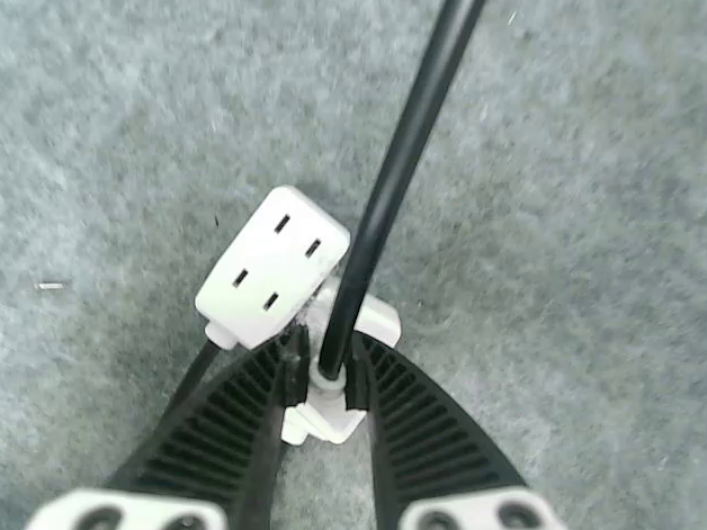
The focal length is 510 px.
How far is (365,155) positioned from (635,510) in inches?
6.79

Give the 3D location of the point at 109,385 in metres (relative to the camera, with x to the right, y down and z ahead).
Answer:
(-0.092, 0.046, 0.195)

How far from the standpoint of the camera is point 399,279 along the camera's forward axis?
18.1 centimetres

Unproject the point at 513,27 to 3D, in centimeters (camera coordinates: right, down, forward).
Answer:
(5.0, -7.3, 15.7)

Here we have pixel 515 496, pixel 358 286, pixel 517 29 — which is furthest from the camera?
pixel 517 29

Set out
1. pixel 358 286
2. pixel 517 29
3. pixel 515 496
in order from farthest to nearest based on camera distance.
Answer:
1. pixel 517 29
2. pixel 358 286
3. pixel 515 496

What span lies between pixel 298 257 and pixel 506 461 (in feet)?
0.309

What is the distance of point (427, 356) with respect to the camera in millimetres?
188

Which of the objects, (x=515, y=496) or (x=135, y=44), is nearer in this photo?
(x=515, y=496)

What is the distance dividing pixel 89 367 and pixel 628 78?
212mm

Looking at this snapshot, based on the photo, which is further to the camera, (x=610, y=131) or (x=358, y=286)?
(x=610, y=131)

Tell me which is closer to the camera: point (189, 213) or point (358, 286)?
point (358, 286)

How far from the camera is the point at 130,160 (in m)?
0.176

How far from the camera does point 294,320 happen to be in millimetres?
168

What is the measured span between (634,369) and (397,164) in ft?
0.431

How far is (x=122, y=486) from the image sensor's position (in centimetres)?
7.8

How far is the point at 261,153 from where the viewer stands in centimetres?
17.3

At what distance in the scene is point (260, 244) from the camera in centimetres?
16.3

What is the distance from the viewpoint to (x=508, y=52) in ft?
0.521

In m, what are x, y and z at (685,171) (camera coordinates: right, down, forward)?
(0.108, -0.031, 0.165)

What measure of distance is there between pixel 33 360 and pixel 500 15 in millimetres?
204

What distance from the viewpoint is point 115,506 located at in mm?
73

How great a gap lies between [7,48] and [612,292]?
0.723ft
